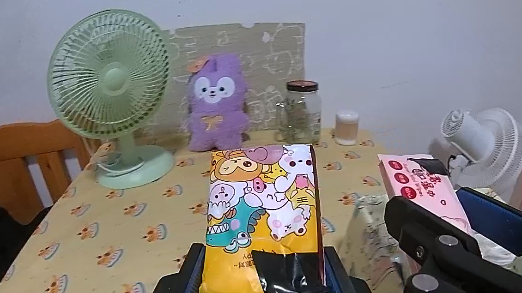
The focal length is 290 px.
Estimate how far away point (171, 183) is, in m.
0.514
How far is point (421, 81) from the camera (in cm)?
71.2
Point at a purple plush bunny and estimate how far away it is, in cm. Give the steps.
Pixel: (217, 122)
Endpoints: (190, 103), (243, 101)
Size in the image = sqrt((243 - 190)^2 + (103 - 101)^2) = 53 px
Actual size ≈ 12.0 cm
Distance from the camera = focal length * actual size / size in the image = 290 * 12.0 / 53 = 65.7 cm
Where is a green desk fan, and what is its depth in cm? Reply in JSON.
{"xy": [107, 74], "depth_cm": 36.3}
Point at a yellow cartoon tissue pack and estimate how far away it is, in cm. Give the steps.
Pixel: (263, 226)
Endpoints: (207, 227), (320, 227)
Size in the image = 320 - 207 = 113 px
Actual size ≈ 4.5 cm
Distance from the camera = focal length * actual size / size in the image = 290 * 4.5 / 113 = 11.5 cm
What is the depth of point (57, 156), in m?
0.669
